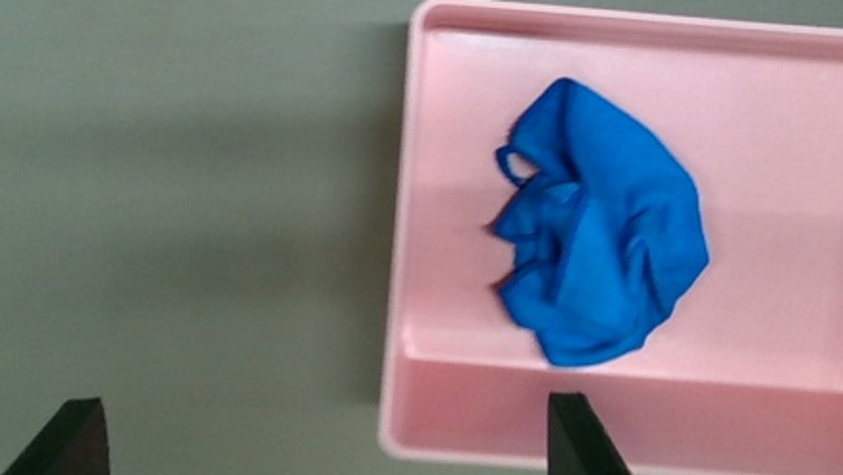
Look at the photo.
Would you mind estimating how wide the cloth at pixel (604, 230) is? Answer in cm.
14.9 centimeters.
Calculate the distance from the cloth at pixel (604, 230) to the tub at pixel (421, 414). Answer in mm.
151 millimeters.
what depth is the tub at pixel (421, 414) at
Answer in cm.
43.6 centimeters.
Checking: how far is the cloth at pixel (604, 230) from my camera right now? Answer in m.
0.432 meters.
